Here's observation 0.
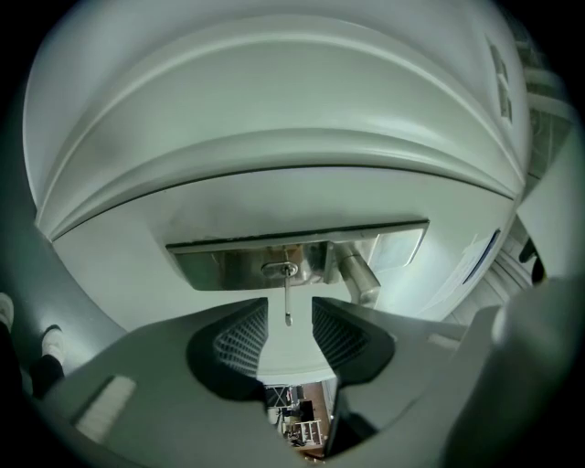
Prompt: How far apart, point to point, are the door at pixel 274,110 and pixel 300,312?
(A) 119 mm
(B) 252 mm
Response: (B) 252 mm

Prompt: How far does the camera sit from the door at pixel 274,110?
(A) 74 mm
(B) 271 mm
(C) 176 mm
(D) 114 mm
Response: (A) 74 mm

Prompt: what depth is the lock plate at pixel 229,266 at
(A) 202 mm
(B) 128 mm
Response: (B) 128 mm

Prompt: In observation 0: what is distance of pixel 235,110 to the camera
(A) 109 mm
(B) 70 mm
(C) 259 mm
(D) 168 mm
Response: (B) 70 mm

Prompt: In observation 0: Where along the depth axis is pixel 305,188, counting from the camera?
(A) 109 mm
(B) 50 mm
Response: (A) 109 mm

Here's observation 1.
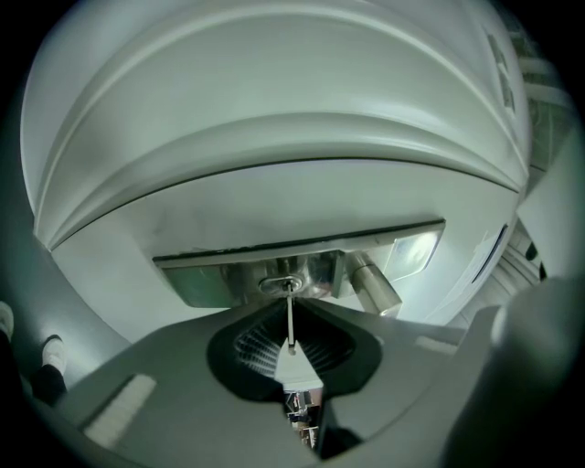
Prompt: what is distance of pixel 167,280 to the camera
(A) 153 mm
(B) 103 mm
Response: (B) 103 mm

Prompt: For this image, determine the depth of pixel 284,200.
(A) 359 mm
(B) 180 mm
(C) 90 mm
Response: (C) 90 mm

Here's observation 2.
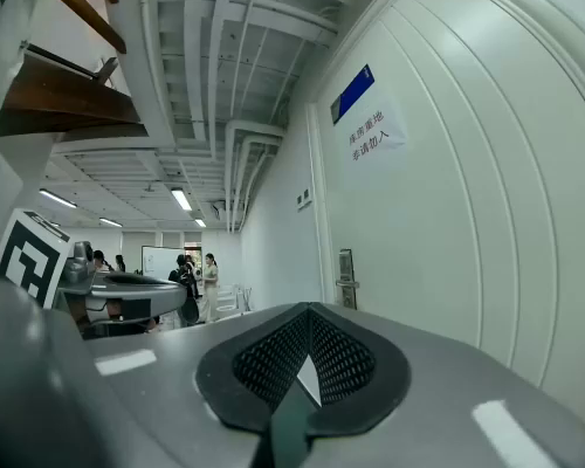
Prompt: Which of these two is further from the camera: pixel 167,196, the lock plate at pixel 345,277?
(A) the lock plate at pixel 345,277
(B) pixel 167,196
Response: (B) pixel 167,196

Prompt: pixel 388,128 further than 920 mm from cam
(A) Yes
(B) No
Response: (B) No

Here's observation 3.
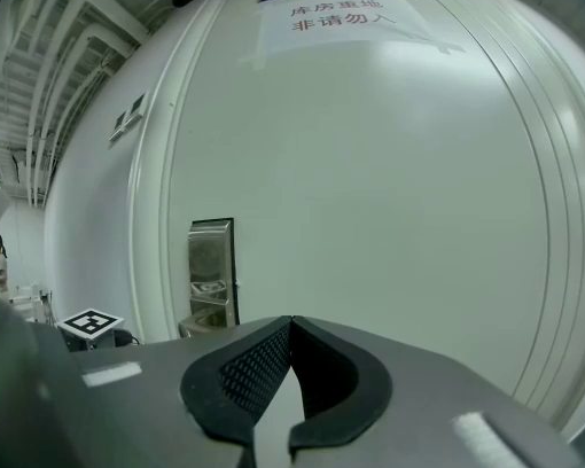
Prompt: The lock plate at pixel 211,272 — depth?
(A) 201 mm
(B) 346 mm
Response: (A) 201 mm

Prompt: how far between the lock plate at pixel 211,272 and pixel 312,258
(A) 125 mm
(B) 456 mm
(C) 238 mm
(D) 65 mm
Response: (A) 125 mm

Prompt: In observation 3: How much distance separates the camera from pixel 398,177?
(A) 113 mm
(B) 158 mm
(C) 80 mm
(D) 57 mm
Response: (B) 158 mm

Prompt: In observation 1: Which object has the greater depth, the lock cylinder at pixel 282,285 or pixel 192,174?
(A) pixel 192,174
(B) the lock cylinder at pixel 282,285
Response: (B) the lock cylinder at pixel 282,285

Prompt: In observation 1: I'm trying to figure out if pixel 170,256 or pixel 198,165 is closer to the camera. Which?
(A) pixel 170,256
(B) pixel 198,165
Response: (B) pixel 198,165

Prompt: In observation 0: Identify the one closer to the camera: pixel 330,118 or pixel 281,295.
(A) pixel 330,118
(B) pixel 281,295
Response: (A) pixel 330,118

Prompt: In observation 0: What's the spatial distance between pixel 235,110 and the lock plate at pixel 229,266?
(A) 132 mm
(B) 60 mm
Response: (A) 132 mm

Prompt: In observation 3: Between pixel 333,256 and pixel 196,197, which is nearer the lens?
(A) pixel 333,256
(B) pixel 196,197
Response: (A) pixel 333,256

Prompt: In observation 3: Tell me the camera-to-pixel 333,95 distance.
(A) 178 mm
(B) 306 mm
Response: (A) 178 mm

